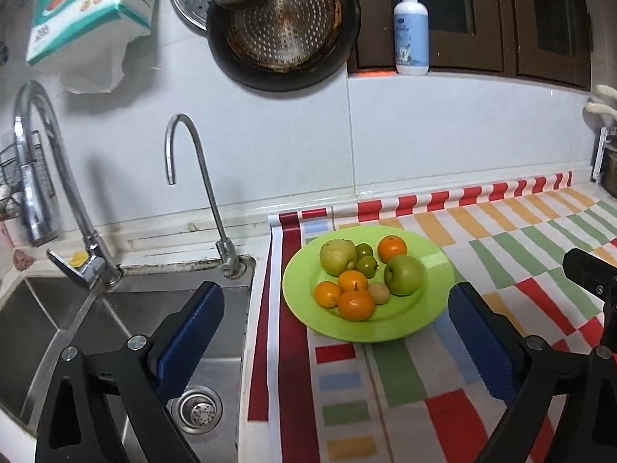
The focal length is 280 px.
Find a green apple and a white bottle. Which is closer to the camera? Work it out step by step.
Green apple: pixel (403, 270), depth ~ 31.1 cm
White bottle: pixel (411, 15), depth ~ 37.6 cm
Depths: 31.1 < 37.6
Closer: green apple
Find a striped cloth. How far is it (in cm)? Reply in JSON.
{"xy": [403, 413], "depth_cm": 19.5}
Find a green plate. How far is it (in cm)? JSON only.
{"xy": [401, 316], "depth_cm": 29.2}
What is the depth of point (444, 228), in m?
0.46
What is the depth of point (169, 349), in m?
0.07
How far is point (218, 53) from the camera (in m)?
0.34
